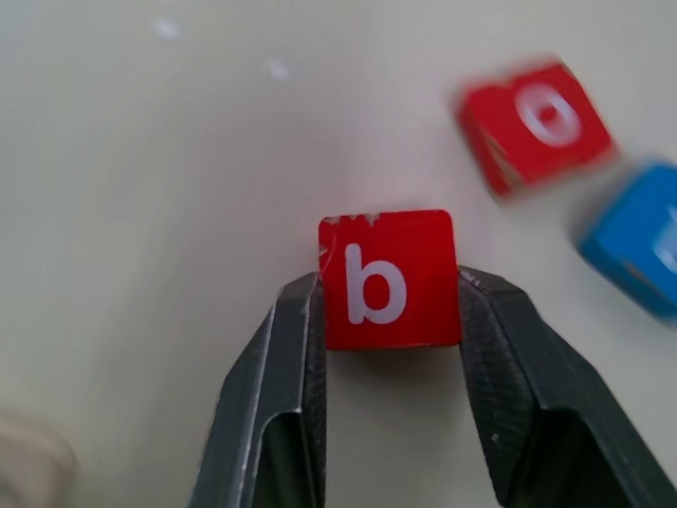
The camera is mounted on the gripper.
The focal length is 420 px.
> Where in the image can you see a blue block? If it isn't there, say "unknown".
(640, 242)
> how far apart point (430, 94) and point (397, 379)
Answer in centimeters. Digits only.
8.0
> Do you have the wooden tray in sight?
Nope.
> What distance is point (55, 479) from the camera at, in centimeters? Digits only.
9.2
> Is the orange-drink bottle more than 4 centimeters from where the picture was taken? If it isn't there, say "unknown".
unknown
